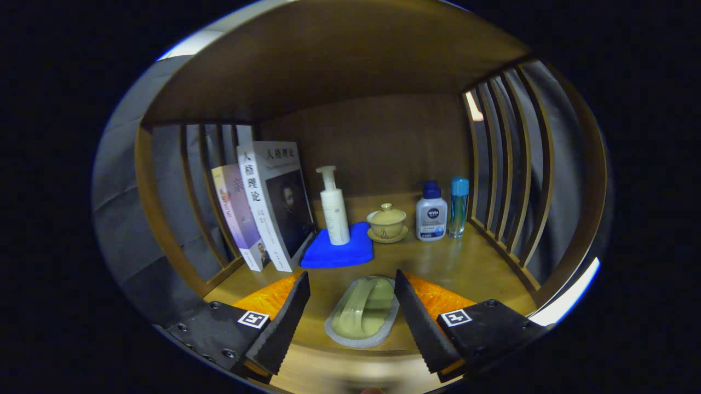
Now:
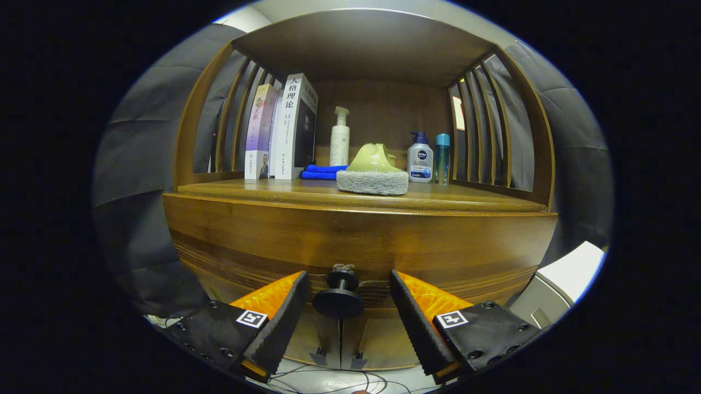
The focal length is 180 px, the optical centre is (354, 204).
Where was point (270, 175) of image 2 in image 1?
[272, 263]
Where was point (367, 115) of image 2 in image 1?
[361, 152]
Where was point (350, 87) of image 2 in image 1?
[331, 115]
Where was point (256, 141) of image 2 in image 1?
[242, 239]
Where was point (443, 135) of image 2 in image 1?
[461, 182]
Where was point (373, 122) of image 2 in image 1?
[370, 161]
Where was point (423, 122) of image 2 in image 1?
[434, 150]
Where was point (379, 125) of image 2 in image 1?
[379, 164]
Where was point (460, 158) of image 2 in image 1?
[481, 199]
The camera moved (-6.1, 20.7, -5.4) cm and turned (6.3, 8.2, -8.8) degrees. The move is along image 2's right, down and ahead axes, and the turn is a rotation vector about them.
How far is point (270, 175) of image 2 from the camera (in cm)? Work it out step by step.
In image 1: (272, 263)
Lens distortion: too large to triangulate
Depth by eye ~ 34.6 cm
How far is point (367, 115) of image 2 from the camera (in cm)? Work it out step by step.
In image 1: (361, 152)
Lens distortion: too large to triangulate
Depth by eye ~ 46.0 cm
